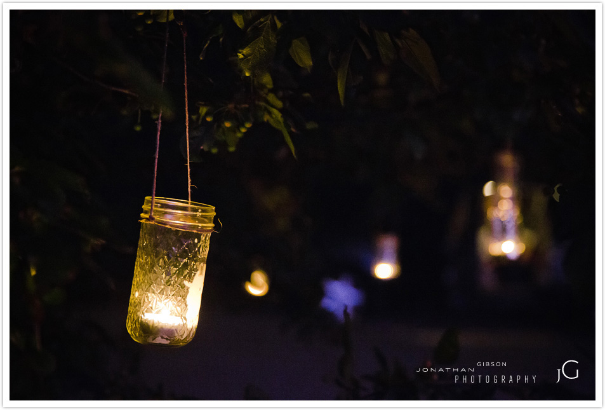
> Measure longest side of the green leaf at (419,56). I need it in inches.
2.4 in
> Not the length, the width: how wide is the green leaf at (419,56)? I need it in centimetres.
2.5 cm
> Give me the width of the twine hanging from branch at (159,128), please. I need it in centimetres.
0.2 cm
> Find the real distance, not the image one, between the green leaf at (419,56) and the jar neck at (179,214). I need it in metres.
0.275 m
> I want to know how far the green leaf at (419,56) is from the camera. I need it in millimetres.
656 mm
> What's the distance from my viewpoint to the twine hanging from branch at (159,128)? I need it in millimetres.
692 mm
